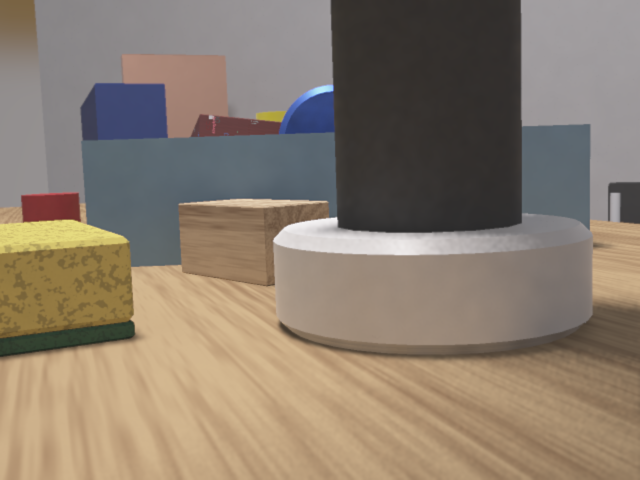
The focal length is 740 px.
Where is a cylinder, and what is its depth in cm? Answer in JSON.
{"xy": [50, 207], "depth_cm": 64.9}
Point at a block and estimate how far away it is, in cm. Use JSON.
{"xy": [239, 236], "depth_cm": 36.8}
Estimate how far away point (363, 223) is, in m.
0.25
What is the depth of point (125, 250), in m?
0.25
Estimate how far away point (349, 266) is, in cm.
22.6
